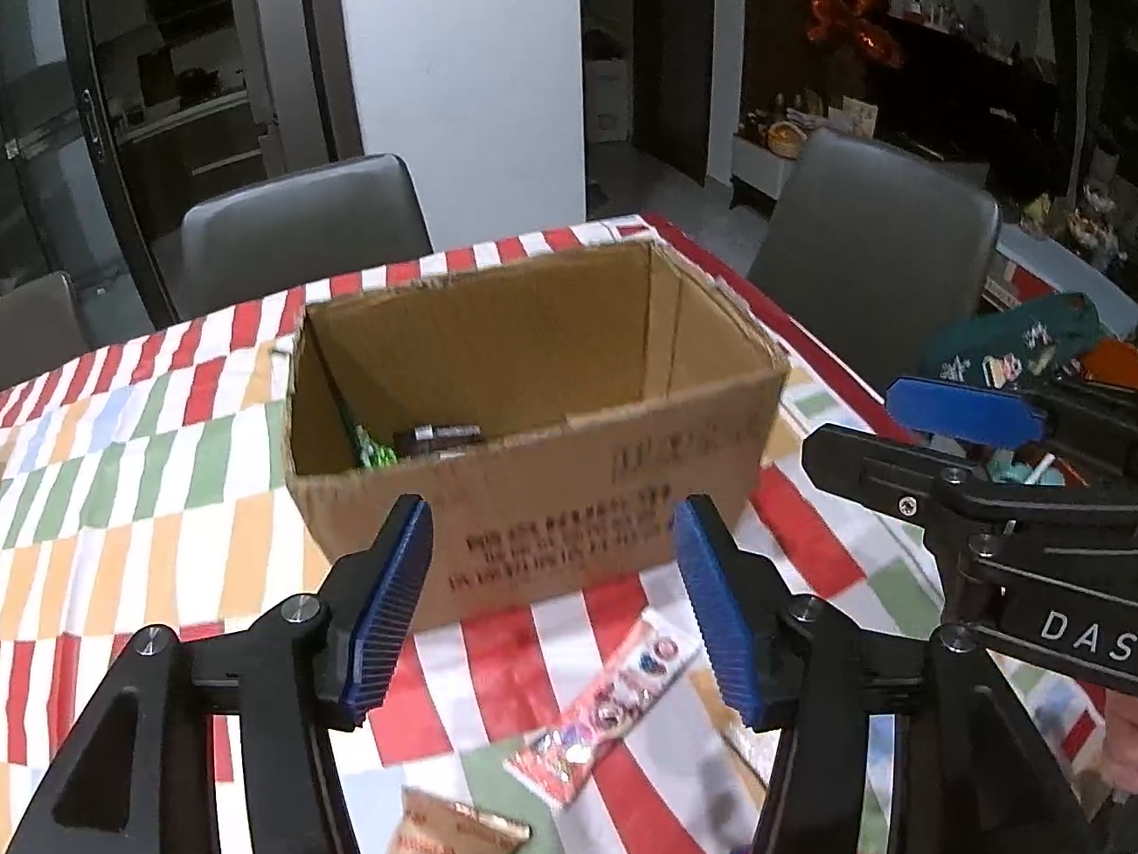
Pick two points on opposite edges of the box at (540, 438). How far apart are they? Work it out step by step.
True span ≈ 19.7 cm
Edge pixels: (501, 267), (575, 590)
Apparent span = √((575 − 501)² + (590 − 267)²) = 331 px
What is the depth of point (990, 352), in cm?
50.0
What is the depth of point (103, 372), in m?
0.505
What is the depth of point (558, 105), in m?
1.316
